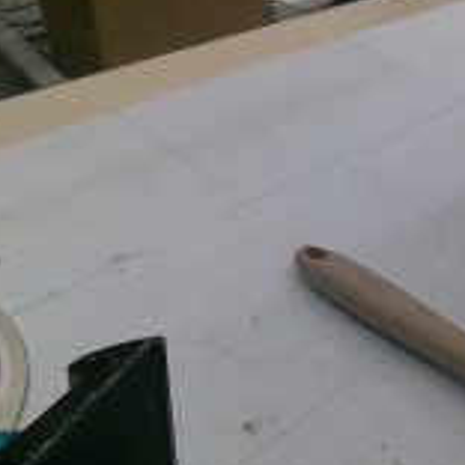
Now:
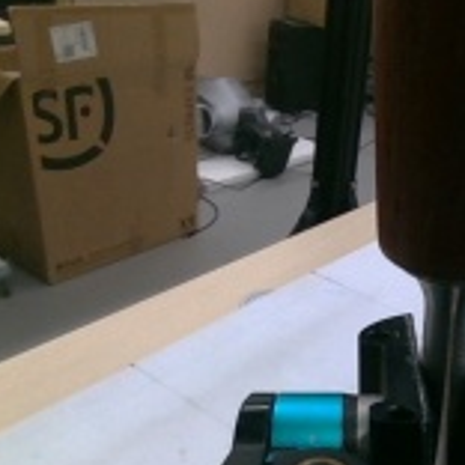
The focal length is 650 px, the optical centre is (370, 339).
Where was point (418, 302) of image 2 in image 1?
[456, 73]
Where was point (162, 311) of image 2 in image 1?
[163, 69]
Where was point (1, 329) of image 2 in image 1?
hidden
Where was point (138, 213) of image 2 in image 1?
[200, 31]
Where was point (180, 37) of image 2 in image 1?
out of view
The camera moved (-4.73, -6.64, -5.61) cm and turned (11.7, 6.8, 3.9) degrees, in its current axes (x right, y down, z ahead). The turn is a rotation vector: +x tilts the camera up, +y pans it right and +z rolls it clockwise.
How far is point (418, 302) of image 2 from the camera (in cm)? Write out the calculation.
Same point in image 1: (456, 73)
Lens distortion: small
Without the rotation = (456, 73) rotated by (-11.7, -6.8, -3.9) degrees = (363, 217)
Shift in y = 217 - 302 = -85 px
Pixels from centre = 217 - 339 = -122 px
Depth = (focal length · move down - pixels from centre · move ahead) / shift = (650 · (-6.64) - (-122) · (-5.61)) / (-85) = (-4316 - 684.42) / (-85) = -5000.42 / (-85) = 58.8 cm
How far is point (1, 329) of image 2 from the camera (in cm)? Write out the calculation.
Same point in image 1: hidden, so can't triangulate
Depth by eye ≈ 152.6 cm
